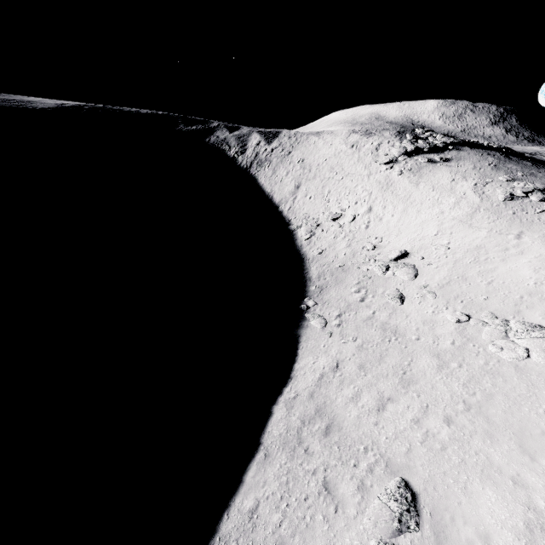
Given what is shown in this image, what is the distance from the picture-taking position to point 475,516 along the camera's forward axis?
23.7ft

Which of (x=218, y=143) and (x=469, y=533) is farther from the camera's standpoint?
(x=218, y=143)

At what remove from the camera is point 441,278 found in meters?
18.8

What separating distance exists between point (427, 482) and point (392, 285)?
13253 millimetres

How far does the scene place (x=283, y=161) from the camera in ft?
125

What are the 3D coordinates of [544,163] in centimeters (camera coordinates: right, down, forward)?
(3276, -1307, 3281)

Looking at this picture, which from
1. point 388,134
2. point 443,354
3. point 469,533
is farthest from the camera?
point 388,134

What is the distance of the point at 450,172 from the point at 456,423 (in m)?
27.6

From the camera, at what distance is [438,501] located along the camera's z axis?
25.2 ft

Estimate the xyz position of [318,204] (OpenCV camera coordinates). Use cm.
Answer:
(530, -787, 3167)

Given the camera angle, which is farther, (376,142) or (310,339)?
(376,142)

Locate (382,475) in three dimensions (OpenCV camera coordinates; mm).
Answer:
(3481, 6411, 8602)

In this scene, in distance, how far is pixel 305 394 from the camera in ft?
40.7

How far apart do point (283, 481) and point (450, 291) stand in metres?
15.0

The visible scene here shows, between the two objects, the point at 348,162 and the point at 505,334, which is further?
the point at 348,162

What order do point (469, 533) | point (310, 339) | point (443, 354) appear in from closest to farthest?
point (469, 533) → point (443, 354) → point (310, 339)

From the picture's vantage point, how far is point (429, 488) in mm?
8031

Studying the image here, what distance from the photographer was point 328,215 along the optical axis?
97.4ft

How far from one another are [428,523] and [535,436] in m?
4.81

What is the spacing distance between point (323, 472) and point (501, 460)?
548cm

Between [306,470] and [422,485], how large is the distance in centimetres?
350

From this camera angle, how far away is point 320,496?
26.9 ft

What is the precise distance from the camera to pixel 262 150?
40219 mm
